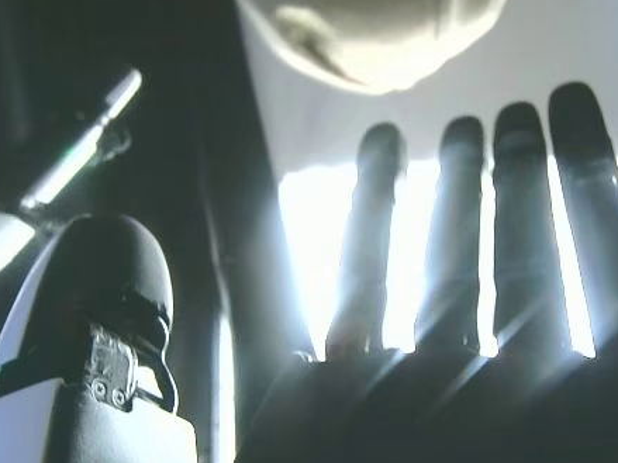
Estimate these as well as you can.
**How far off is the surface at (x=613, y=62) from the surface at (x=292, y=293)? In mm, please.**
approximately 634 millimetres

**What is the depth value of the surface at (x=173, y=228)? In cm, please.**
approximately 89.3 centimetres

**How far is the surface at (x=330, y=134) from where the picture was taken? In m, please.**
approximately 0.691 metres

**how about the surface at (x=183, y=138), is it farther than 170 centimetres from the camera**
no

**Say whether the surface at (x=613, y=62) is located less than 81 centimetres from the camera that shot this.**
yes

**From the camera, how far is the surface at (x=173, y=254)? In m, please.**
approximately 0.904 metres

